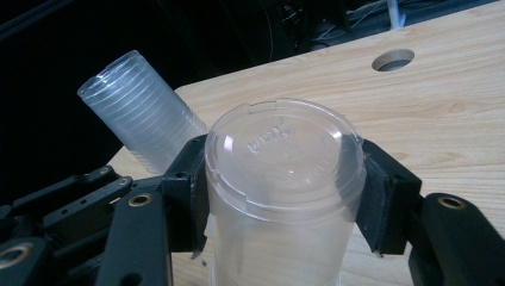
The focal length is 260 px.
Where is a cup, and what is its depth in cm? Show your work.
Location: (285, 167)
Endpoints: (209, 192), (360, 192)
Apparent size = 360 - 209 = 151 px
True size ≈ 4.7 cm
Distance from the camera = focal length * true size / apparent size = 260 * 4.7 / 151 = 8.1 cm
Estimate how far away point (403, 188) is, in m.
0.072
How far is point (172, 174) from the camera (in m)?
0.074
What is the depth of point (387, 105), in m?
0.286
